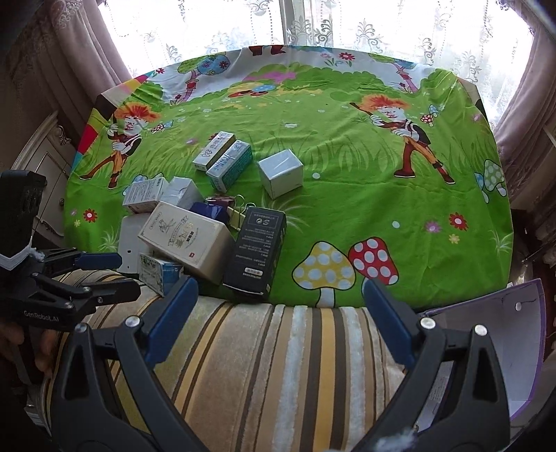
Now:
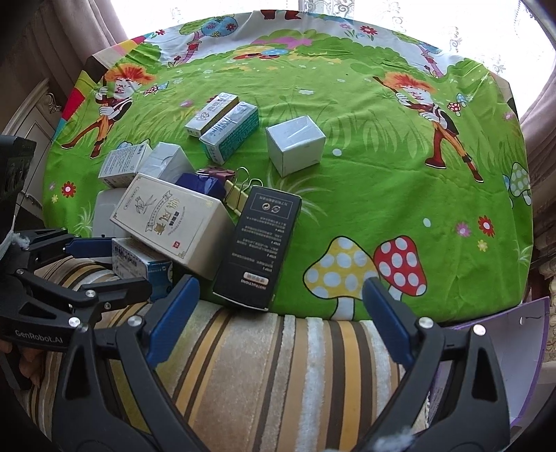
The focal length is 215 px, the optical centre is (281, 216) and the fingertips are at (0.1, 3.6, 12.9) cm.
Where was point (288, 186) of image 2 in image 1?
[278, 206]
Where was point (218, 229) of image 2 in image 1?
[223, 243]
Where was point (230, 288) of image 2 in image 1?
[235, 280]
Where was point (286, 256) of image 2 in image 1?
[277, 258]
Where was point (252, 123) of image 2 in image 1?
[247, 158]
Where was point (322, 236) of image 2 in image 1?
[306, 242]
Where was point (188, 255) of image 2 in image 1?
[200, 262]
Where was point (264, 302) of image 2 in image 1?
[260, 288]
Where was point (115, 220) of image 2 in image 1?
[142, 237]
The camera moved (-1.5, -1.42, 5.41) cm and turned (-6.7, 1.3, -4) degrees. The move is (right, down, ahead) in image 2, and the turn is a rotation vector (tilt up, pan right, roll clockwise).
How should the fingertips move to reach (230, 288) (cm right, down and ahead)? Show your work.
Match in image 1: (235, 280)
Lens distortion: small
Corrected for the turn = (235, 280) rotated by (6.7, -1.3, 4) degrees = (228, 250)
Shift in y = 250 - 288 = -38 px
Pixels from centre = 250 - 216 = 34 px
Depth = (focal length * move down - pixels from centre * move ahead) / shift = (215 * (-1.42) - 34 * 5.41) / (-38) = (-305.3 - 183.94) / (-38) = -489.24 / (-38) = 12.9 cm
Right of the camera ~ -3.2 cm
Down from the camera ~ 4.6 cm
From the fingertips = (right, down, depth) - fingertips = (-3.2, 4.6, 12.9) - (0.1, 3.6, 12.9) = (-3.3, 1.0, 0.0) cm
Between the fingers? maybe
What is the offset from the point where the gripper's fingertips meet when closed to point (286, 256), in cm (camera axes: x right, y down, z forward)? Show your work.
Match in image 1: (277, 258)
Lens distortion: small
Corrected for the turn = (277, 258) rotated by (6.7, -1.3, 4) degrees = (270, 232)
Shift in y = 232 - 256 = -24 px
Pixels from centre = 232 - 216 = 16 px
Depth = (focal length * move down - pixels from centre * move ahead) / shift = (215 * (-1.42) - 16 * 5.41) / (-24) = (-305.3 - 86.56) / (-24) = -391.86 / (-24) = 16.3 cm
Right of the camera = (x - centre x) * depth / focal length = (286 - 281) * 16.3 / 215 = 0.4 cm
Down from the camera = (y - centre y) * depth / focal length = (256 - 216) * 16.3 / 215 = 3.0 cm
From the fingertips = (right, down, depth) - fingertips = (0.4, 3.0, 16.3) - (0.1, 3.6, 12.9) = (0.3, -0.6, 3.4) cm
Between the fingers? no
